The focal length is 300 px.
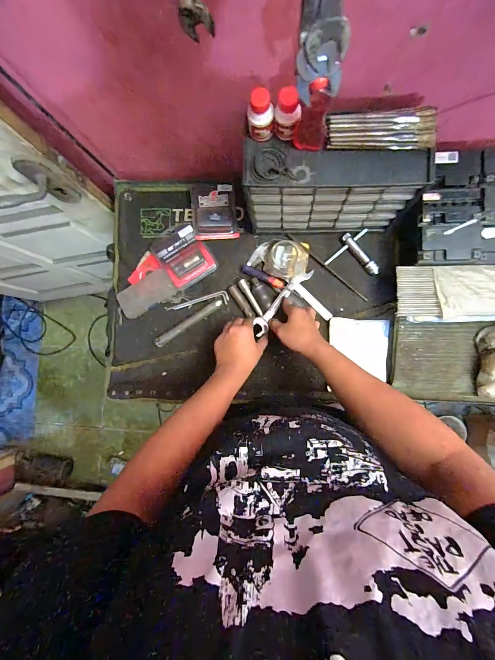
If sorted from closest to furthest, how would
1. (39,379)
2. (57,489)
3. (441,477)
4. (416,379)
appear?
(441,477)
(416,379)
(57,489)
(39,379)

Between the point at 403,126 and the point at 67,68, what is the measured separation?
0.530m

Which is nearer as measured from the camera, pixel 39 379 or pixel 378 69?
pixel 378 69

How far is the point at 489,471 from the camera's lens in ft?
1.026

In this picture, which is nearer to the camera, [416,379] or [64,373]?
[416,379]

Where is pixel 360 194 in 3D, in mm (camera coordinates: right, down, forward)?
(197, -236, 523)

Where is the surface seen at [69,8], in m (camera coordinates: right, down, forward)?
(-0.238, -0.431, 0.410)

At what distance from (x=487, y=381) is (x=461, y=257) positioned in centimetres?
25.8

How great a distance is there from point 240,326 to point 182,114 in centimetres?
43.1

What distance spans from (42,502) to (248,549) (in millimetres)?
1359

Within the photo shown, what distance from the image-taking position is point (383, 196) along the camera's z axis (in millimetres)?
521

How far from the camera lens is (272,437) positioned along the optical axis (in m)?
0.353

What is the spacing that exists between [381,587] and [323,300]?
21.86 inches

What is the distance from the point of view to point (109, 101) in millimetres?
557

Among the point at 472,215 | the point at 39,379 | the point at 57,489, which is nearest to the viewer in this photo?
the point at 472,215

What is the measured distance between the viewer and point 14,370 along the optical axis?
58.83 inches

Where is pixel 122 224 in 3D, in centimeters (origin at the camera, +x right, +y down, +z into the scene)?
(-29.7, -25.1, 72.0)

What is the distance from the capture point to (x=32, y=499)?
1.164 metres

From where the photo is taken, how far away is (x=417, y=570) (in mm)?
196

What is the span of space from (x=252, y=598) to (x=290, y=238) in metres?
0.616

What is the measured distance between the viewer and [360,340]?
0.655m

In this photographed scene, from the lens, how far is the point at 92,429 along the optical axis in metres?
1.466

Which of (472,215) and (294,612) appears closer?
(294,612)
